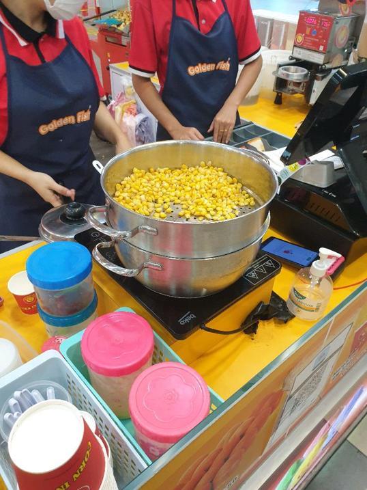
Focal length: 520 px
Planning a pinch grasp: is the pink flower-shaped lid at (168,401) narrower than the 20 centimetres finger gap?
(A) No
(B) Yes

(B)

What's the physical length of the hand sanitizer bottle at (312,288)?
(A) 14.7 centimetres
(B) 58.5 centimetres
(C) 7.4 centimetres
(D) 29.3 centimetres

(A)

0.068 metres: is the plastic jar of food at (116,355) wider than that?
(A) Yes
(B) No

(A)

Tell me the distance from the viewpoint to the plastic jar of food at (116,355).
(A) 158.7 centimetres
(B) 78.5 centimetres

(B)

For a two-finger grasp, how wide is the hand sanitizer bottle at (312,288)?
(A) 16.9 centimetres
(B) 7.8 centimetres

(B)

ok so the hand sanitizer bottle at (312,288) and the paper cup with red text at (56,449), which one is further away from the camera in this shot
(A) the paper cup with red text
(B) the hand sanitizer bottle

(B)

